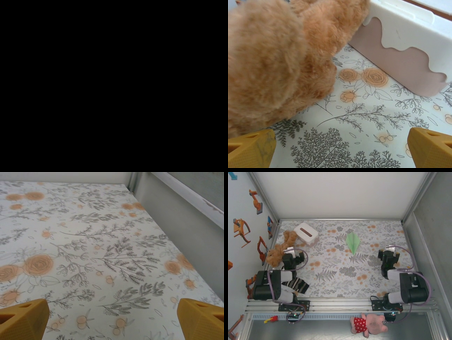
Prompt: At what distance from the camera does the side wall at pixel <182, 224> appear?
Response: 33.6 cm.

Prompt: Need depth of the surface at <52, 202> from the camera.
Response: 31.4 cm.

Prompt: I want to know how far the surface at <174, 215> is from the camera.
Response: 35.5 cm.

